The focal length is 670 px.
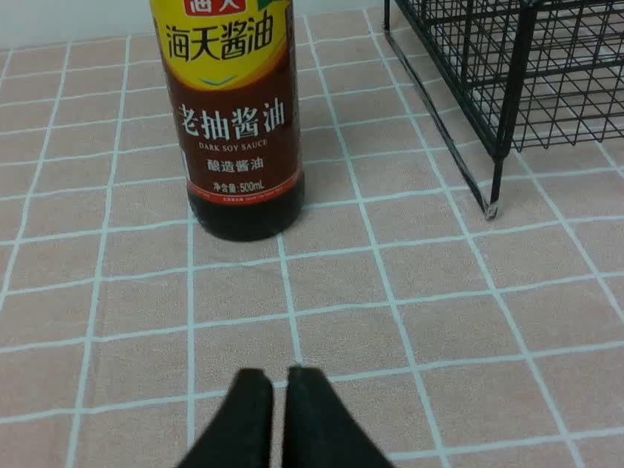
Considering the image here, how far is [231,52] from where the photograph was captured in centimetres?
28.5

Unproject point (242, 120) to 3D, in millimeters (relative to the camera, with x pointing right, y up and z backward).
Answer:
(-32, 53, -310)

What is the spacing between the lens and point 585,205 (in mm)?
378

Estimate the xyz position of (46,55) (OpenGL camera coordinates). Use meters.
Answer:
(-0.219, 0.148, -0.545)

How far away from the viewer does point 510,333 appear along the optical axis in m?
0.31

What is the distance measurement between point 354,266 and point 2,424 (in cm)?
18.2

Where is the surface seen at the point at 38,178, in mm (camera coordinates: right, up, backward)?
(-174, 35, -416)

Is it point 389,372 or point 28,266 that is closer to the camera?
point 389,372

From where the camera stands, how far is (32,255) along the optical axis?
1.186 feet

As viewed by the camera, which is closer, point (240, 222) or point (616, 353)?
point (616, 353)

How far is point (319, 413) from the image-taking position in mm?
95

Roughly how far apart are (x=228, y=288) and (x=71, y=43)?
0.33 meters

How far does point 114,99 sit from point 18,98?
76 millimetres

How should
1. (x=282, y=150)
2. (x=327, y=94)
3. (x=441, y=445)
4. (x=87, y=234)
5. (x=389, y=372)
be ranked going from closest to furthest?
(x=441, y=445)
(x=389, y=372)
(x=282, y=150)
(x=87, y=234)
(x=327, y=94)

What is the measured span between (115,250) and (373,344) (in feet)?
0.50

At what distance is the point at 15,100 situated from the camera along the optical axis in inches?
19.33

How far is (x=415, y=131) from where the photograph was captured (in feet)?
1.44

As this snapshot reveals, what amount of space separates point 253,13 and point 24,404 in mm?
196

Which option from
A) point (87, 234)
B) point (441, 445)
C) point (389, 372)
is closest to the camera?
point (441, 445)

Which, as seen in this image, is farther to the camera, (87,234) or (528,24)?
(87,234)

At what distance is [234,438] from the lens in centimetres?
8.8

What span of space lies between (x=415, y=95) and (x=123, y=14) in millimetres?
259

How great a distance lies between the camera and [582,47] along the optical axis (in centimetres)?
49.8
